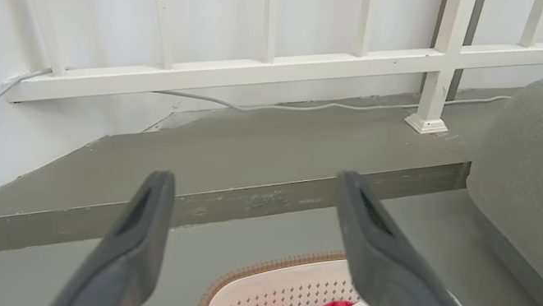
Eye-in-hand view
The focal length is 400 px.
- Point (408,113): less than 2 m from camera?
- Yes
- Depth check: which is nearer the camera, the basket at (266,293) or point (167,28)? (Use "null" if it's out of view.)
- Going with the basket at (266,293).
